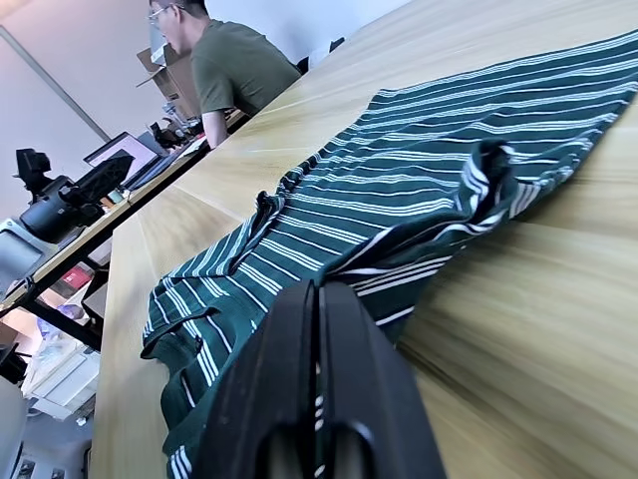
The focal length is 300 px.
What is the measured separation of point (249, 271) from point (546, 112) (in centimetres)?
25.6

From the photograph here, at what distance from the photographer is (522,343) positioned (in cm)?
13.0

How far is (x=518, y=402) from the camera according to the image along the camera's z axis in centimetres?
11.7

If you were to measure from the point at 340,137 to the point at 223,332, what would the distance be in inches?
11.19

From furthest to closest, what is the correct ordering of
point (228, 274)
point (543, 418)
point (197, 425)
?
point (228, 274) → point (197, 425) → point (543, 418)

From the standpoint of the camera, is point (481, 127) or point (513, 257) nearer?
point (513, 257)

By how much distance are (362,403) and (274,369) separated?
0.066 ft

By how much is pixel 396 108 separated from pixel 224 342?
31.4cm

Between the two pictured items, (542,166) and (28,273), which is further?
(28,273)

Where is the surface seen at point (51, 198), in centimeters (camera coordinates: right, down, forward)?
(-33.0, -7.4, 37.1)

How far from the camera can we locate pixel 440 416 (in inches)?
5.10

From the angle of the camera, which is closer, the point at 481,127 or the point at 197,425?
the point at 197,425

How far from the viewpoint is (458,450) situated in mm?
119

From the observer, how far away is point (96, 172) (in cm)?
38.1

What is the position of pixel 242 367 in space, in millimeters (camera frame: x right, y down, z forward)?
(-17, 24, 68)

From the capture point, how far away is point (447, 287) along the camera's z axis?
0.544ft

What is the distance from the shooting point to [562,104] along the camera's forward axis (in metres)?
0.204

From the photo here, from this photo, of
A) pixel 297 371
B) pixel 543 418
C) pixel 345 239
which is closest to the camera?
pixel 297 371

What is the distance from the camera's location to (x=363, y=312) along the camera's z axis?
0.079m

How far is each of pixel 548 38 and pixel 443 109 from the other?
0.104 m

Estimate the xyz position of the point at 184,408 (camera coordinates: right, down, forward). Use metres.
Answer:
(-0.080, 0.090, 0.182)

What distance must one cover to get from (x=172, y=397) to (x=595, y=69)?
0.362 meters

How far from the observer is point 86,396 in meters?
1.491
